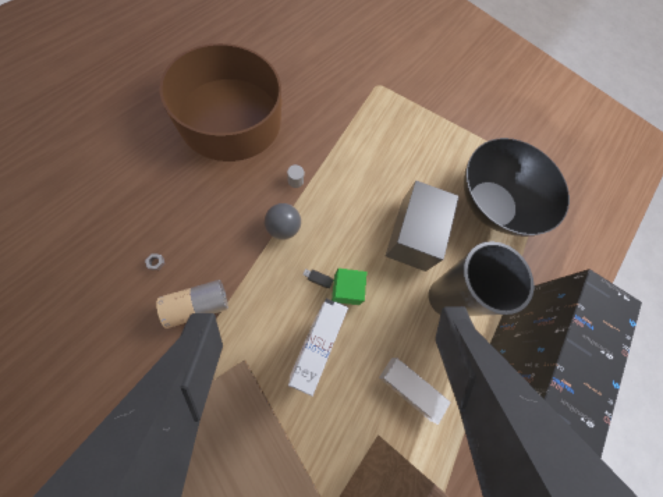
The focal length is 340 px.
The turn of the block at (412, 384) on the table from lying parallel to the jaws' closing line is 40°.
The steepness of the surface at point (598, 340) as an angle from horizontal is 0°.
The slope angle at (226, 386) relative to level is 0°.
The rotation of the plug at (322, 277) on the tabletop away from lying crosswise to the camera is 23°.
